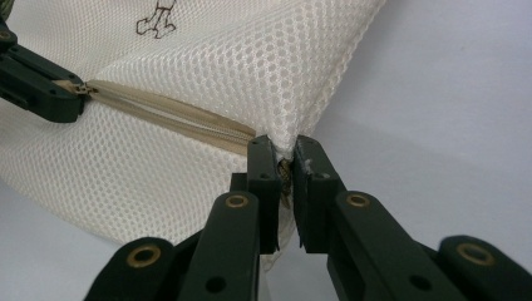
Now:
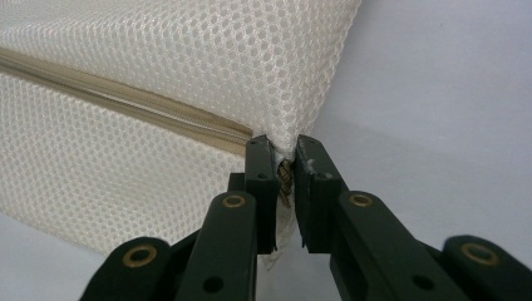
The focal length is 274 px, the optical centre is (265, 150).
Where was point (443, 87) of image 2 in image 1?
[459, 103]
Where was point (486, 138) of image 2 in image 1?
[501, 153]
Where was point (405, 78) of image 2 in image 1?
[423, 94]
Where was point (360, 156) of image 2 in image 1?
[379, 166]
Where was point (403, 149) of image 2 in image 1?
[420, 162]
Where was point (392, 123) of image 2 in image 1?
[409, 136]
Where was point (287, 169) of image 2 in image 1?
moved
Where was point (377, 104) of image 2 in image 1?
[395, 118]
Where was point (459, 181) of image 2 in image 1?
[475, 193]
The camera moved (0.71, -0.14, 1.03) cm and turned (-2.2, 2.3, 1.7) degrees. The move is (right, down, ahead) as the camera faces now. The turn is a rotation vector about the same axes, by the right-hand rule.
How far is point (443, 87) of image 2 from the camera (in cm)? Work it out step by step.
Match in image 1: (459, 103)
Lens distortion: small
Corrected for the turn = (459, 103) rotated by (2.2, -2.3, -1.7) degrees = (443, 88)
Parallax in y = 88 − 87 = 1 px, too small to triangulate
Estimated depth ≈ 13.9 cm
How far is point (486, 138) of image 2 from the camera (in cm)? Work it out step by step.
Match in image 1: (501, 153)
Lens distortion: small
Corrected for the turn = (501, 153) rotated by (2.2, -2.3, -1.7) degrees = (482, 136)
Parallax in x = 482 − 486 = -4 px, too small to triangulate
Estimated depth ≈ 12.8 cm
